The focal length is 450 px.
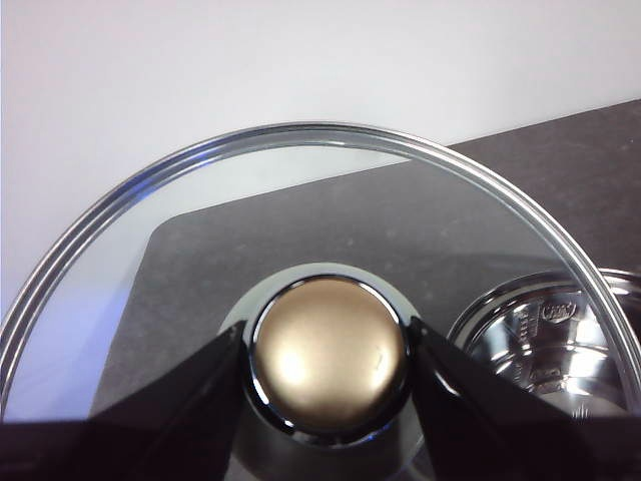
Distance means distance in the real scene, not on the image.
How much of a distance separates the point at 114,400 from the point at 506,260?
1.820ft

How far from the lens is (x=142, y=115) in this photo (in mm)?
778

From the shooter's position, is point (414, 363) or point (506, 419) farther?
point (414, 363)

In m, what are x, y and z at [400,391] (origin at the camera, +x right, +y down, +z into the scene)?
(0.016, 0.034, 0.102)

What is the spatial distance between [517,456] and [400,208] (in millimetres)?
701

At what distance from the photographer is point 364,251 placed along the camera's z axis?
0.702 meters

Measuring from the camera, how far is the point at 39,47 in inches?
27.68

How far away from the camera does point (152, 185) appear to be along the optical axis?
157 millimetres

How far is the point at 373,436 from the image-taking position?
0.333ft

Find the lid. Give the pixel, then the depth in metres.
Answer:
(300, 200), 0.842 metres

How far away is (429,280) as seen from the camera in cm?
62.8

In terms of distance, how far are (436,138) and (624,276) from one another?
19.94 inches

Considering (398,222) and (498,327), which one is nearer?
(498,327)

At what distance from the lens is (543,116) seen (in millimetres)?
849

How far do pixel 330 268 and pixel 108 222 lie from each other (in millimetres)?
87

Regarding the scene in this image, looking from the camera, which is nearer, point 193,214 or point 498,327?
point 498,327

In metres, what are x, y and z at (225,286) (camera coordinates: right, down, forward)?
(-0.161, 0.071, 0.717)

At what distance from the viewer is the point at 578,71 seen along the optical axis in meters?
0.803
